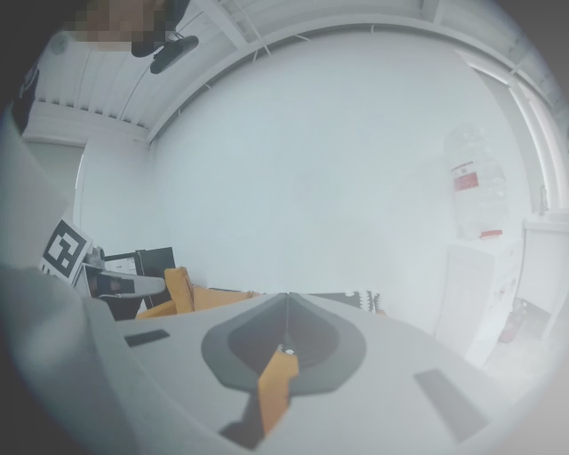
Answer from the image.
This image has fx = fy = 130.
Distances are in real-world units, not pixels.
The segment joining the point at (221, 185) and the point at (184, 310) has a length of 38 inches.
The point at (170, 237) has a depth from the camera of 46 inches.
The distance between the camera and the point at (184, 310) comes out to 30 inches.
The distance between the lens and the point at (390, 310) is 21 inches.
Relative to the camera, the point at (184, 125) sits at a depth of 43 inches.
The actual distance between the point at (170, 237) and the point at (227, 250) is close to 35 inches.
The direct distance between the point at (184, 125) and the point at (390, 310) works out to 94 inches.
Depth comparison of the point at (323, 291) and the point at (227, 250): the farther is the point at (227, 250).
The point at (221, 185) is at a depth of 34 inches.
